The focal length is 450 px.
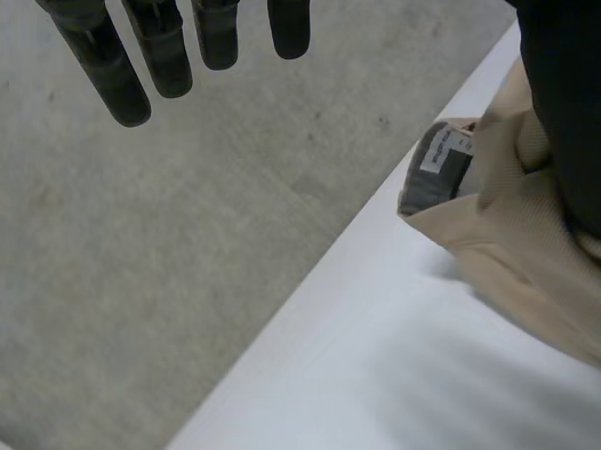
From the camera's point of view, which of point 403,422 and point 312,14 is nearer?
point 403,422

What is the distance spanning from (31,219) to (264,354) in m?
0.405

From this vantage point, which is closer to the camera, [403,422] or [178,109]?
[403,422]

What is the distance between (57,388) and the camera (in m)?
0.695

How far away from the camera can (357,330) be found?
0.503 m

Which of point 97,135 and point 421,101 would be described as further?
point 421,101

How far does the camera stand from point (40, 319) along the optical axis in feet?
2.243

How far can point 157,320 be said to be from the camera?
0.726m

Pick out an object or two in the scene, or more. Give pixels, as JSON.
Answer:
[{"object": "shorts", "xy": [531, 247]}]

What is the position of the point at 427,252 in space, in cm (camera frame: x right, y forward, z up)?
(14.2, 49.9, -3.1)

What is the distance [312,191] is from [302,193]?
1.9 cm

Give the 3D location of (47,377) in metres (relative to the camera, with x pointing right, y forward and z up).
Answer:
(-0.390, 0.691, -0.235)

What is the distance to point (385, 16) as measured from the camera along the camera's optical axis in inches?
31.47

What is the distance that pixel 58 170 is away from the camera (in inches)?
26.70

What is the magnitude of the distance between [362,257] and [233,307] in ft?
0.819

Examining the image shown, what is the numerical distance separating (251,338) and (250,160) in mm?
301

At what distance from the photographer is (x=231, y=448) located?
0.542m

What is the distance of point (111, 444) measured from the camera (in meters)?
0.719
